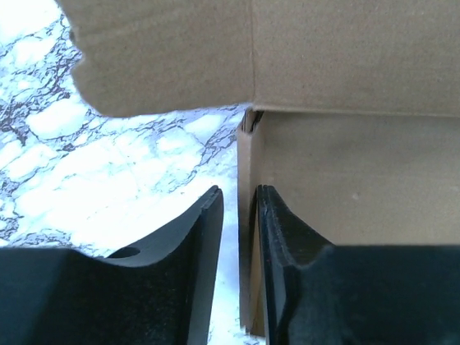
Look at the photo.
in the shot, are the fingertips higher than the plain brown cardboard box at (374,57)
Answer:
no
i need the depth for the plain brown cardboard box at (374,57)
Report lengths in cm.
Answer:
about 8.5 cm
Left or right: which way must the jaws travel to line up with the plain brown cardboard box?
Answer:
right
